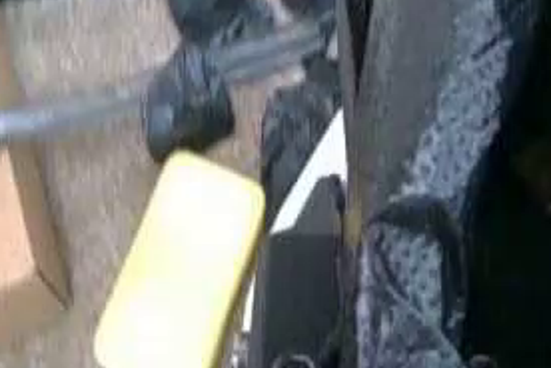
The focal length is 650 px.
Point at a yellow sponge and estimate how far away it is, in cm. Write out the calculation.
Pixel: (166, 315)
Opposite edges: (129, 255), (234, 299)
Size in pixels = √((234 - 129)² + (299 - 255)²) = 114 px
True size ≈ 6.7 cm
Depth = focal length × true size / size in pixels = 650 × 6.7 / 114 = 38.2 cm
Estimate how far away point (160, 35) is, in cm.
46.6
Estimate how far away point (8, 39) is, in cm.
46.5
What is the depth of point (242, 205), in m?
0.402
